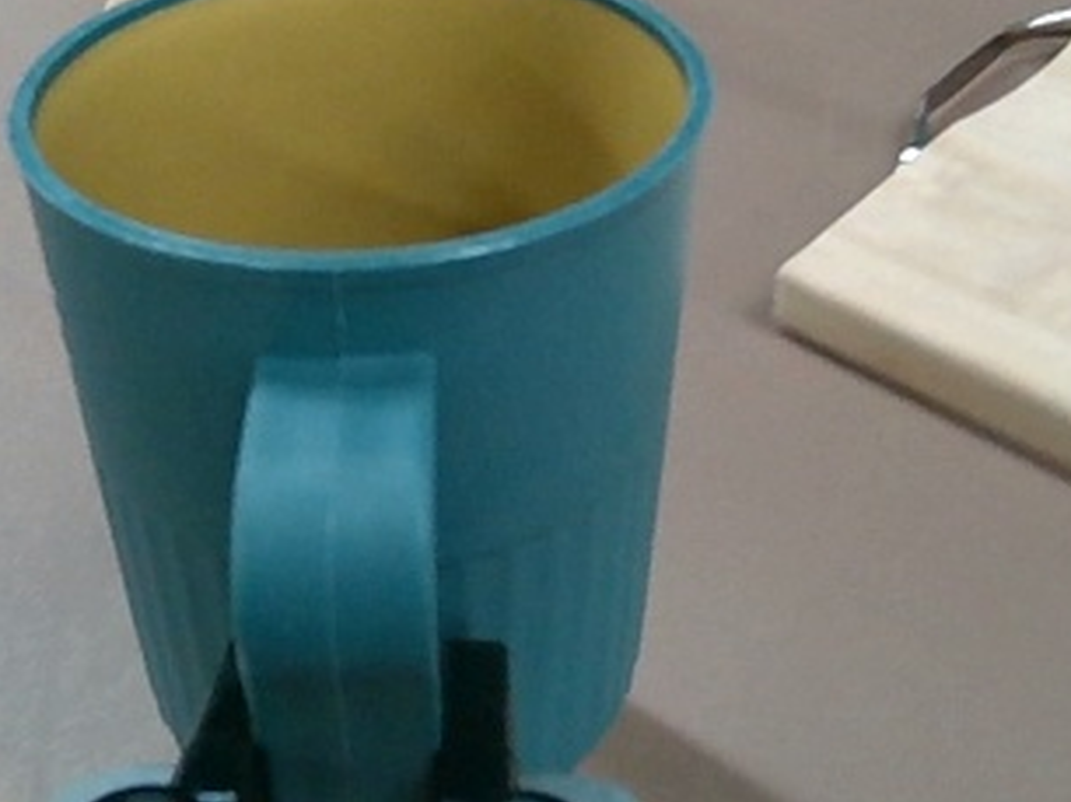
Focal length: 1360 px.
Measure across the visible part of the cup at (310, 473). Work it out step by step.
Real span ~ 6.8 cm
Edges: (109, 525), (669, 383)
Span in pixels = sqrt((669 - 109)**2 + (525 - 383)**2) = 578 px
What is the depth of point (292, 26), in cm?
19.1
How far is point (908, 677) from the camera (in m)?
0.241
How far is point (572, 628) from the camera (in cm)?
16.8
